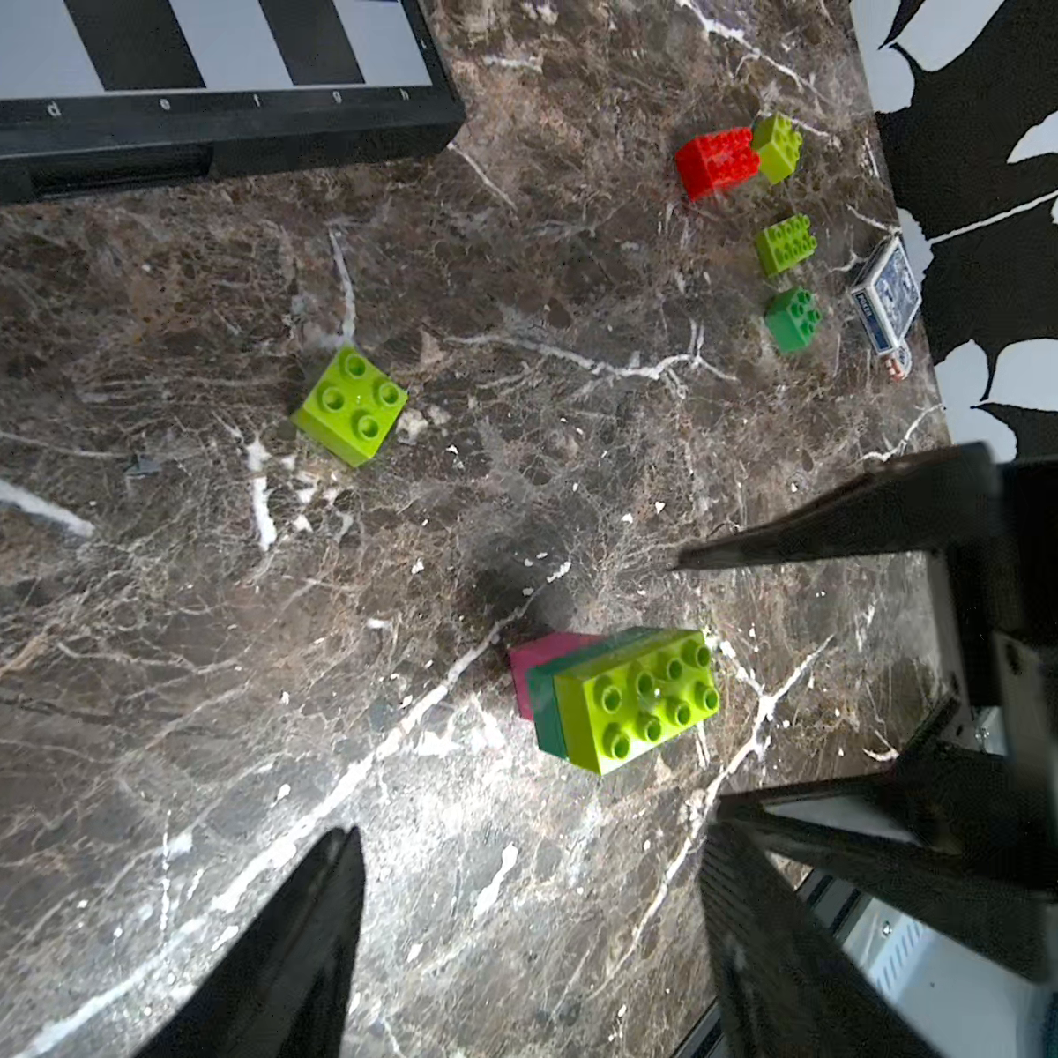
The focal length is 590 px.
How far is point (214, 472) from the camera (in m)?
0.217
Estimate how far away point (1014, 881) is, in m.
0.135
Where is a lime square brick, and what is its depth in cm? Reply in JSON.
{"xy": [353, 406], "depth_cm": 23.0}
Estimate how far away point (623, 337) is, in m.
0.352
